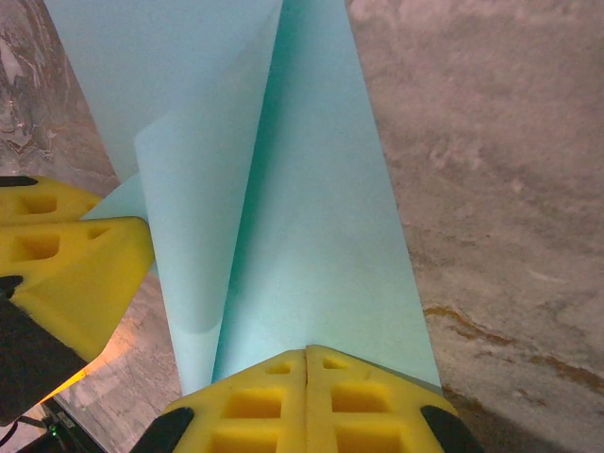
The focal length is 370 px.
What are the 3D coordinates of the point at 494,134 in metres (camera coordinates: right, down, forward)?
(0.026, -0.013, 0.051)

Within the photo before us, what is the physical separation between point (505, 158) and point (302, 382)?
54 millimetres

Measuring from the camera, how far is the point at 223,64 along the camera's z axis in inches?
3.07

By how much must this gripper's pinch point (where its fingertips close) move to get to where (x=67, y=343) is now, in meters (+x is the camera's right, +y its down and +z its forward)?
(-0.063, -0.005, 0.002)

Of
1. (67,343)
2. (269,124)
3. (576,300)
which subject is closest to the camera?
(576,300)

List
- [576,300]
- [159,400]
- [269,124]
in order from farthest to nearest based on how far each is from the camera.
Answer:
[159,400] > [269,124] > [576,300]

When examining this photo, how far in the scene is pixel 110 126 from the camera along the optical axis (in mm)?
120

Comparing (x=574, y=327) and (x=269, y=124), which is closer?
(x=574, y=327)

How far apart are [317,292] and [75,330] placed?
0.065m

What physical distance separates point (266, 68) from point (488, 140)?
0.042 meters

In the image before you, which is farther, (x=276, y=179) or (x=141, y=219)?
(x=141, y=219)

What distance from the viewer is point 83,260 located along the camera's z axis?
9.3 centimetres

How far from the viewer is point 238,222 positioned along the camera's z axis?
0.090 metres

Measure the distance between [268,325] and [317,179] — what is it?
46mm

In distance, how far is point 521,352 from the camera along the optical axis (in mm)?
59

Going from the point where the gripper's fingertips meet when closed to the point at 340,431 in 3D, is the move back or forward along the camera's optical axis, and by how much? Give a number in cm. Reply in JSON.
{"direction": "back", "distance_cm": 3.5}

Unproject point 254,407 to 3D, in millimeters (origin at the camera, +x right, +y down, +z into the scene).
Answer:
(-10, 36, 73)

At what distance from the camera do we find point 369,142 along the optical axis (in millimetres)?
63

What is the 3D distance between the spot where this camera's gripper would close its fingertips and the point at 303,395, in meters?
0.026

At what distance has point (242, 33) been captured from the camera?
0.072m

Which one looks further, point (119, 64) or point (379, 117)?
point (119, 64)

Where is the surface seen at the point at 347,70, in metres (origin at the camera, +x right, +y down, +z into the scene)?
(0.007, -0.026, 0.061)

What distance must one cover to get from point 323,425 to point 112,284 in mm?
73

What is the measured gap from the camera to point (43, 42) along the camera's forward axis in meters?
0.130

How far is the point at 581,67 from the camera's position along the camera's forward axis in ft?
0.140

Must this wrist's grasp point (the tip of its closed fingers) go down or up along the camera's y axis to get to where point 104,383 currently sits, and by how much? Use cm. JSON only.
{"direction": "down", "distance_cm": 7.2}

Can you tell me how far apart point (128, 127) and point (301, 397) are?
94 millimetres
